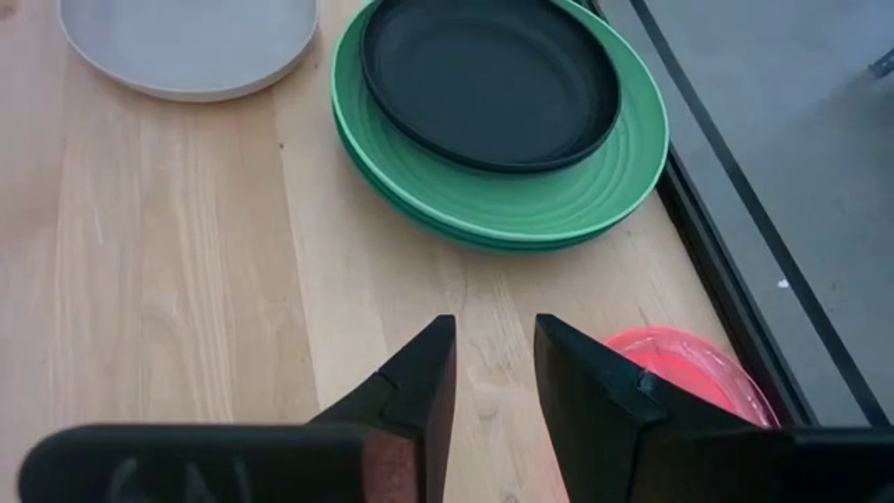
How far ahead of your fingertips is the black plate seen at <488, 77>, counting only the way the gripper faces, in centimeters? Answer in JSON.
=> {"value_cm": 27.9}
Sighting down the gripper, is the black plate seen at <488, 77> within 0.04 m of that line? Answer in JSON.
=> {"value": false}
